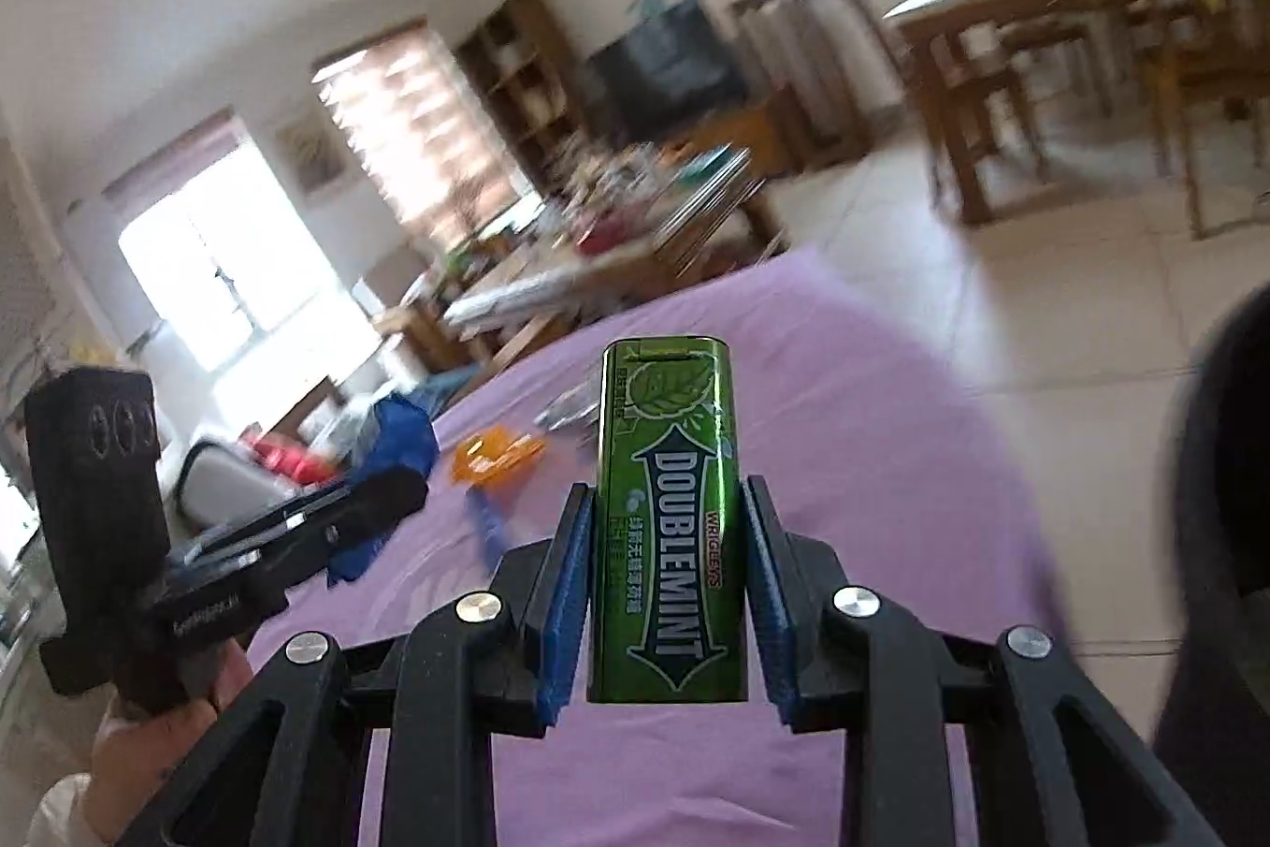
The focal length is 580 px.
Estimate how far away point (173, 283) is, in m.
2.369
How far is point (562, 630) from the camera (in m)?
0.078
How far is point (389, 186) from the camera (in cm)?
347.7
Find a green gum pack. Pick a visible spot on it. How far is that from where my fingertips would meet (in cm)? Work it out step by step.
Where the fingertips would meet: at (672, 519), depth ≈ 12.9 cm
Green gum pack: at (667, 527), depth ≈ 10.5 cm
Forward = object depth − fingertip depth = 10.5 − 12.9 = -2.4 cm
Right of the fingertips ≈ -0.1 cm
Down from the fingertips ≈ -0.5 cm
Total distance = √(forward² + right² + down²) = √((-2.4)² + (-0.1)² + (-0.5)²) = 2.5 cm
